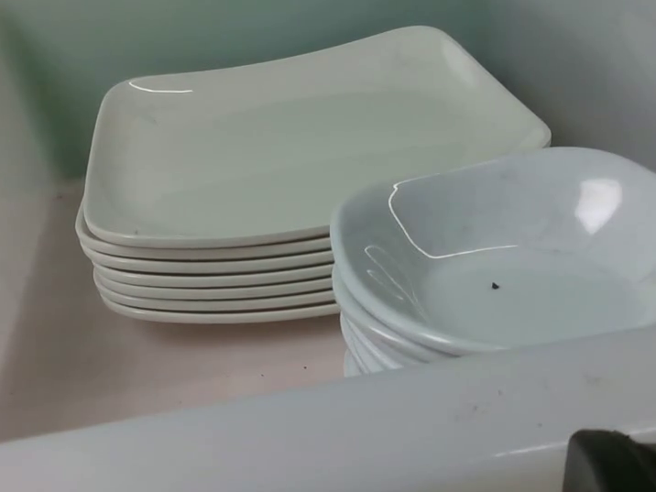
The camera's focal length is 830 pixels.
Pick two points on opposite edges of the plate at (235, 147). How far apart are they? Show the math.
Real size: about 24.1 cm
Edges: (86, 184), (519, 102)
Apparent size = sqrt((519 - 86)^2 + (184 - 102)^2) = 441 px
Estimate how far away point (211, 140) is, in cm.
51.3
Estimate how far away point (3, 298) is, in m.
0.454
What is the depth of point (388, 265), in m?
0.294
